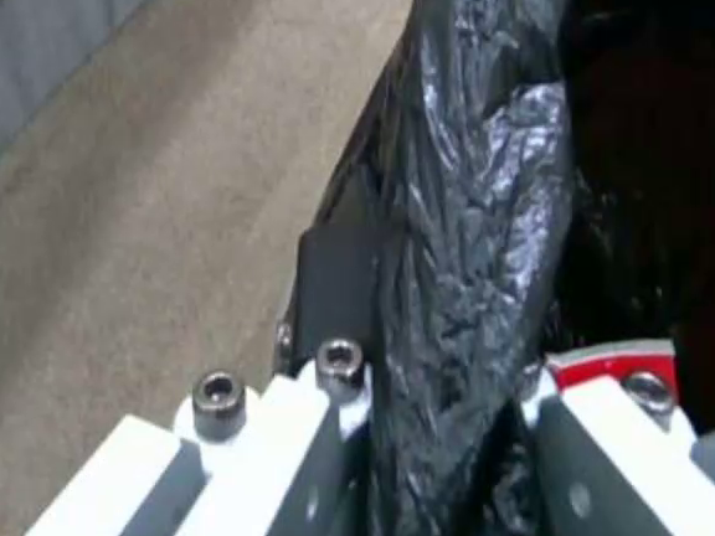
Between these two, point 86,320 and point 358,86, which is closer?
point 86,320

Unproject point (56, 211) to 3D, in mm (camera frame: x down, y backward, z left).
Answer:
(-34, -475, 242)

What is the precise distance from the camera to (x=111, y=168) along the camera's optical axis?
0.50 m

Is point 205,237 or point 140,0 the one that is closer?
point 205,237

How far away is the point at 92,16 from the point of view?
0.51 m

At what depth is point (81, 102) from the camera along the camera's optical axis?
516 mm

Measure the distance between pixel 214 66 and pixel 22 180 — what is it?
0.597 feet

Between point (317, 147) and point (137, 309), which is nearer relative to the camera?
point (137, 309)

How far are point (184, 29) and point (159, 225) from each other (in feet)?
0.55

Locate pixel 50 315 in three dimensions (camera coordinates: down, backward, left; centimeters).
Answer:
(2.7, -44.2, 22.9)

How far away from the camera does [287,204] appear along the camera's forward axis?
0.51 meters

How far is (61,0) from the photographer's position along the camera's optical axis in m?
0.47

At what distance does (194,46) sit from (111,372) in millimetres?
251

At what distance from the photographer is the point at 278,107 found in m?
0.55

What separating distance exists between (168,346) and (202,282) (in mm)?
47

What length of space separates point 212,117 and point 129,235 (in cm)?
11.3

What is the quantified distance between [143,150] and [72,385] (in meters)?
0.16

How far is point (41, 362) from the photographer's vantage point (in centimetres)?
42.9

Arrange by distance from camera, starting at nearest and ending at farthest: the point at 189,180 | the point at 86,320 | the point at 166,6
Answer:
1. the point at 86,320
2. the point at 189,180
3. the point at 166,6

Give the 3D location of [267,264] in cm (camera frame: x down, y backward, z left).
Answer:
(-0.2, -48.8, 7.3)

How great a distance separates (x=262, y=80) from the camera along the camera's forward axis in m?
0.56

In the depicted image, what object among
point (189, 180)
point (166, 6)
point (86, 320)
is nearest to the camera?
point (86, 320)

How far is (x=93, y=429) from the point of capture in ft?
1.37
